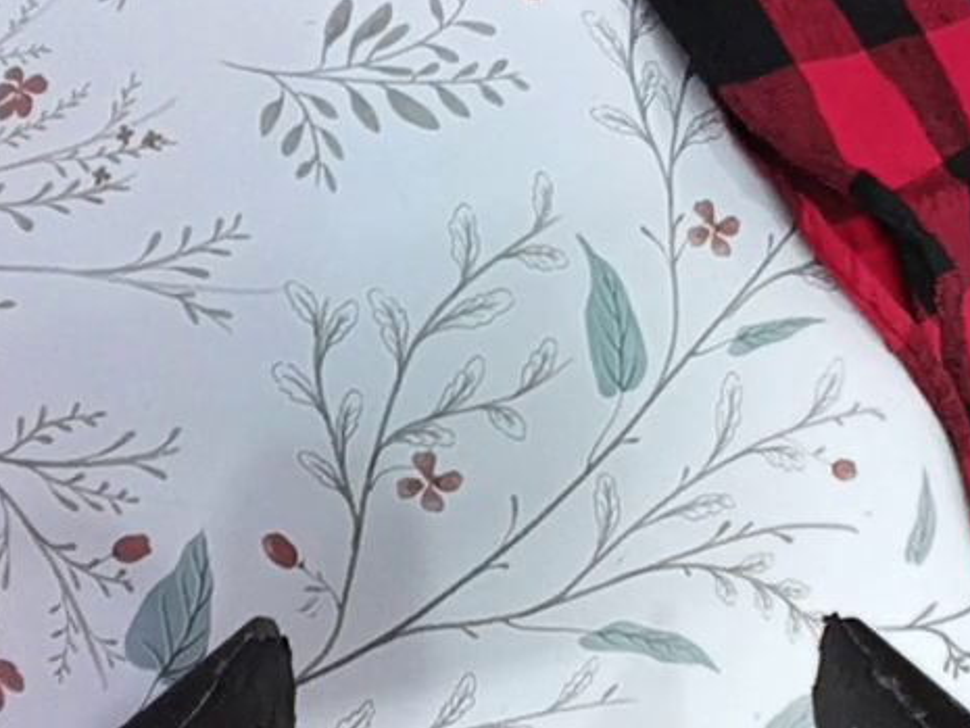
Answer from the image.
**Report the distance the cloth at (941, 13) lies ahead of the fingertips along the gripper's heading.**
16 centimeters

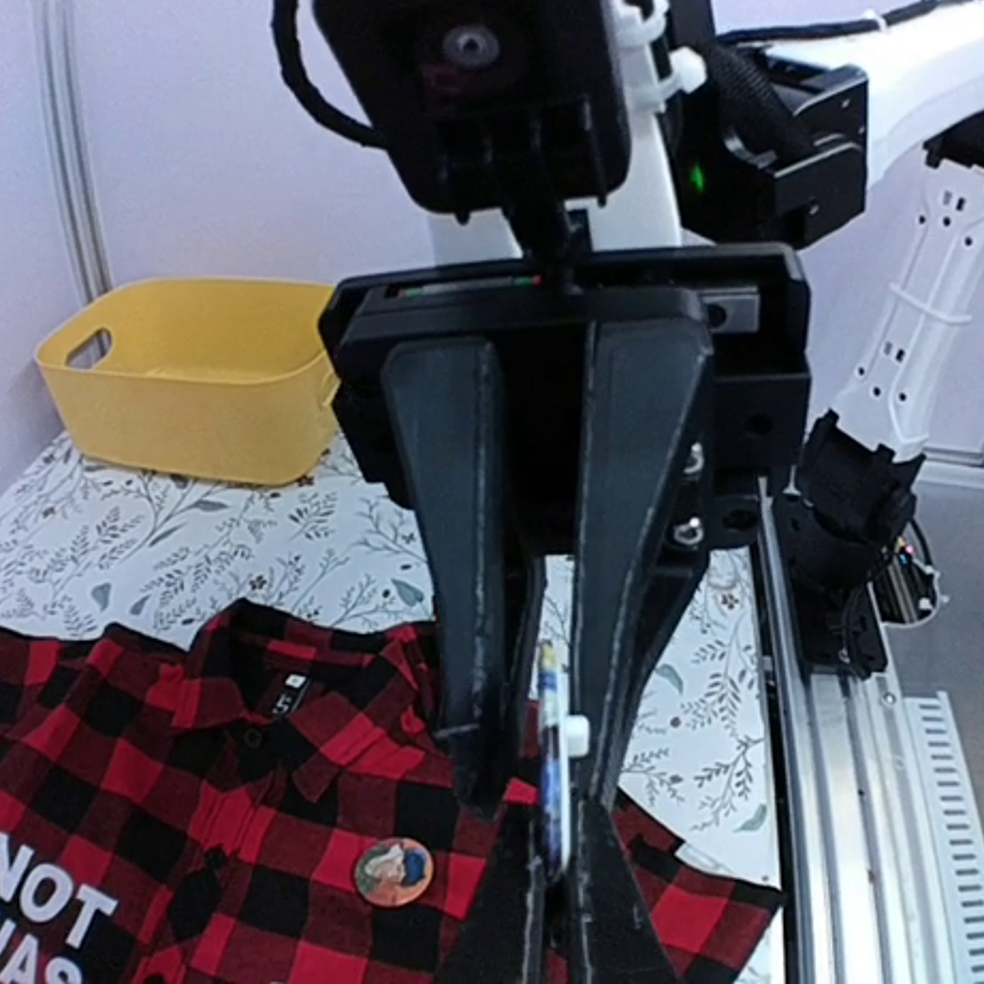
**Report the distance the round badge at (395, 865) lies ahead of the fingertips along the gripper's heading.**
15 centimeters

